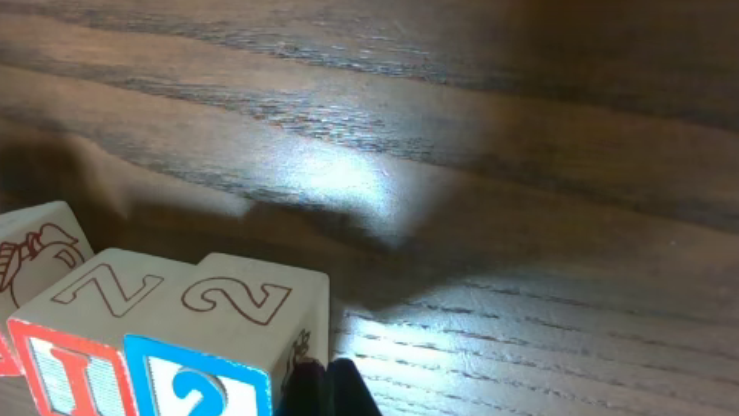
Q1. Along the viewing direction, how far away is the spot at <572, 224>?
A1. 3.3 in.

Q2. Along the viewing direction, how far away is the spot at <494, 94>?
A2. 3.1 in.

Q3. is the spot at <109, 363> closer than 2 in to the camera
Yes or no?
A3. No.

